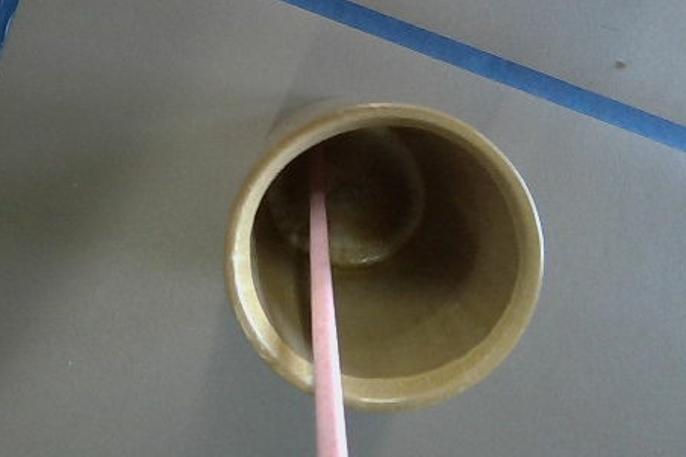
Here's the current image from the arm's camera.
**Before I do anything, I need to know how wide the tan cup is.**
9.0 centimeters.

**Distance of the tan cup from the lens?**
23.2 centimeters.

**How far from the camera would you say the chopstick is?**
20.6 centimeters.

**How far is the tan cup at x=459, y=286 from the chopstick at x=320, y=294?**
5.4 centimeters.

